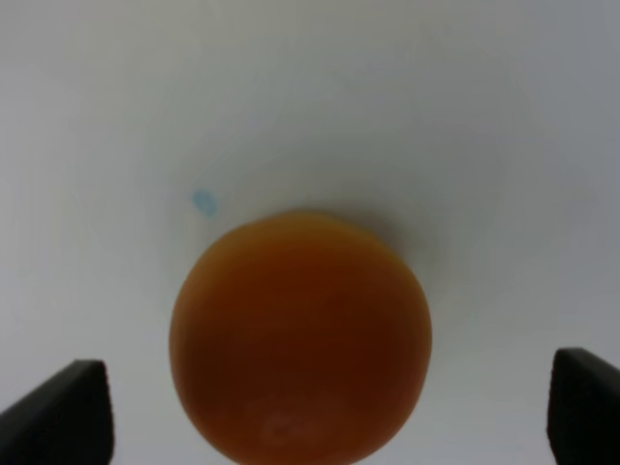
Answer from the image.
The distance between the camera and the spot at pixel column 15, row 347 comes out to 17.6 cm.
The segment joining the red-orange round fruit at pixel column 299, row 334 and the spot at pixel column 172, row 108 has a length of 7.0 cm.
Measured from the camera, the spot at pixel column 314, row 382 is 12.6 cm away.
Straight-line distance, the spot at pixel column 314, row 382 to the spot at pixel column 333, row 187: 5.8 cm.
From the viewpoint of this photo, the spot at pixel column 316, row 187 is 16.1 cm away.
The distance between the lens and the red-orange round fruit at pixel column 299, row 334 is 12.6 cm.
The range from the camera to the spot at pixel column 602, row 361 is 10.9 cm.
